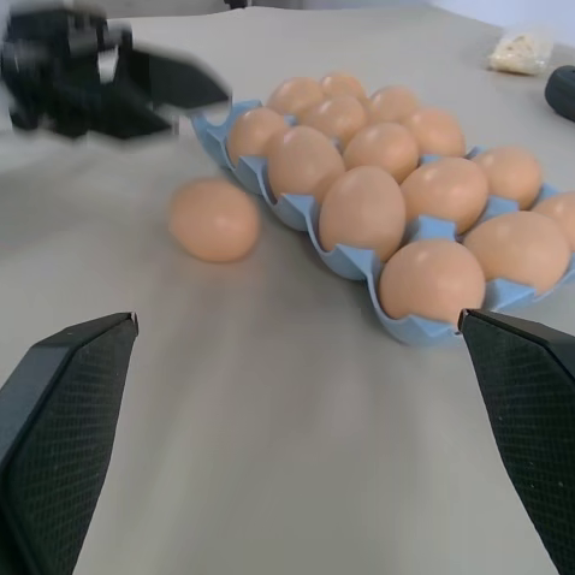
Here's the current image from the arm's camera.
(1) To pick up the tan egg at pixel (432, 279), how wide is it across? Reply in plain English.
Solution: It's about 4.1 cm across.
